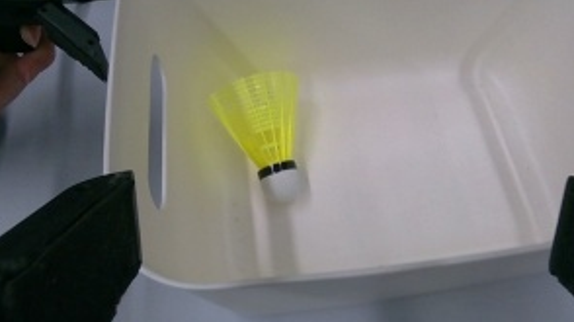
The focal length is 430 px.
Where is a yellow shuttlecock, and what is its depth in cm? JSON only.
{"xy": [264, 120], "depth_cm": 27.5}
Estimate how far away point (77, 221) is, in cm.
6.7
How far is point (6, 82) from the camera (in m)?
0.239
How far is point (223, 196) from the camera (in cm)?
28.2
